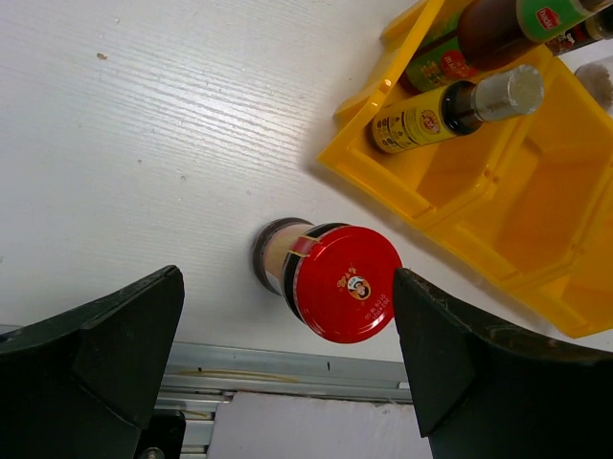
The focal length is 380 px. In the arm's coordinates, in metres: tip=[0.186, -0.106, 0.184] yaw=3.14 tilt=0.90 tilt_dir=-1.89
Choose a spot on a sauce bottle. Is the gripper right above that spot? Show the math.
Sauce bottle: at (454, 110)
Going straight down, the gripper lands at: (217, 243)
Gap right in the picture ≈ 0.136 m
Gap up in the picture ≈ 0.092 m
Picture right, in the arm's axes = (cos(yaw), sin(yaw)) = (cos(3.14), sin(3.14)) = (-1.000, 0.002)
Picture up, in the arm's axes = (-sin(yaw), cos(yaw)) = (-0.002, -1.000)
Move = gap right × picture right + gap up × picture up = 0.136 × (-1.000, 0.002) + 0.092 × (-0.002, -1.000) = (-0.136, -0.092) m
Target = tip + move = (0.186, -0.106) + (-0.136, -0.092) = (0.050, -0.198) m
Length of the move = √((-0.136)² + (-0.092)²) = 0.164 m
Lined up (within 0.02 m)? 0.164 ≥ 0.02, so no
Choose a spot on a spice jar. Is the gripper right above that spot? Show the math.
Spice jar: at (330, 270)
Going straight down, the gripper lands at: (217, 243)
Gap right in the picture ≈ 0.039 m
Gap up in the picture ≈ -0.006 m
Picture right, in the arm's axes = (cos(yaw), sin(yaw)) = (cos(3.14), sin(3.14)) = (-1.000, 0.002)
Picture up, in the arm's axes = (-sin(yaw), cos(yaw)) = (-0.002, -1.000)
Move = gap right × picture right + gap up × picture up = 0.039 × (-1.000, 0.002) + (-0.006) × (-0.002, -1.000) = (-0.039, 0.006) m
Target = tip + move = (0.186, -0.106) + (-0.039, 0.006) = (0.147, -0.100) m
Length of the move = √((-0.039)² + 0.006²) = 0.039 m
Lined up (within 0.02 m)? 0.039 ≥ 0.02, so no
